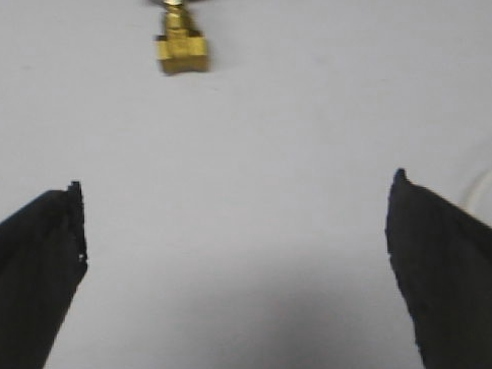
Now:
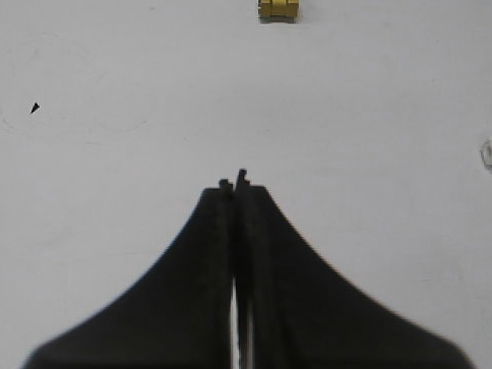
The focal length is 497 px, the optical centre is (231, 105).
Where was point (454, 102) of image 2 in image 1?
hidden
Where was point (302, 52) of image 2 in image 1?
[215, 116]
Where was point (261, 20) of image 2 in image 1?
[163, 73]
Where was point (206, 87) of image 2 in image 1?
[98, 187]
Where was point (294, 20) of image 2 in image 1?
[204, 68]
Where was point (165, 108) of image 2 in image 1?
hidden
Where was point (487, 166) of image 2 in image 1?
hidden
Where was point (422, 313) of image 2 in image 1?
out of view
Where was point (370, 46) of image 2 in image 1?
[299, 96]
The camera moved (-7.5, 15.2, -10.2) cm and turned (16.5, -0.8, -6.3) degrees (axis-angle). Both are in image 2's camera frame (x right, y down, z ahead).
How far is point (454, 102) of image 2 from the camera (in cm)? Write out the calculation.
In image 1: hidden, so can't triangulate
Depth by eye: about 40.7 cm
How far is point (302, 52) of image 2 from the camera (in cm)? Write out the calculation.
In image 1: (215, 116)
Lens distortion: small
Without the rotation = (215, 116) rotated by (-16.5, 0.8, 6.3) degrees = (212, 262)
Shift in y = 262 - 52 = 210 px
Pixels from centre = 262 - 105 = 157 px
Depth = (focal length * move down - pixels from centre * move ahead) / shift = (497 * 15.2 - 157 * (-10.2)) / 210 = (7554.4 - (-1601.4)) / 210 = 9155.8 / 210 = 43.6 cm
